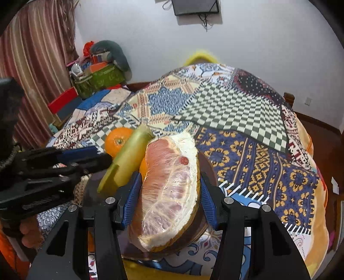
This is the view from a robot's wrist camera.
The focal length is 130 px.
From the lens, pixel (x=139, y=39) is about 1.112 m away.
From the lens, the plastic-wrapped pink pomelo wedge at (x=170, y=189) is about 0.096 m away.
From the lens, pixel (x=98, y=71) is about 1.177 m away.
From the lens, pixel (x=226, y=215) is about 0.064 m away.
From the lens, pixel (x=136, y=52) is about 1.244 m away.
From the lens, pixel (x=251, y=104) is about 0.299 m away.
